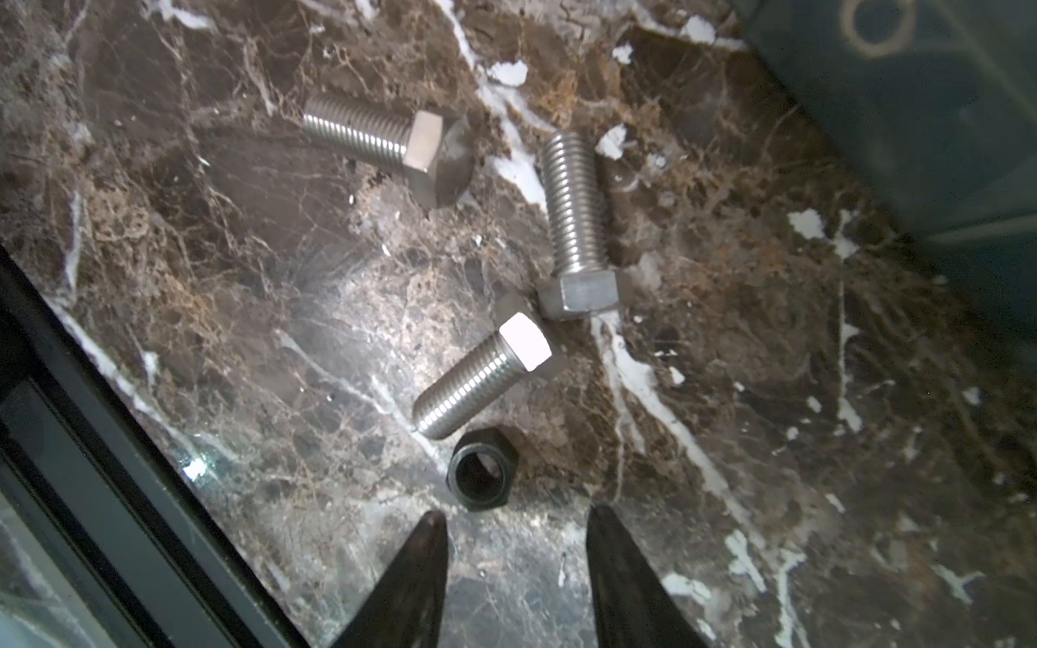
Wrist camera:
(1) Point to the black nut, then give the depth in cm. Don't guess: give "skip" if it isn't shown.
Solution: 482,477, 12.0 centimetres
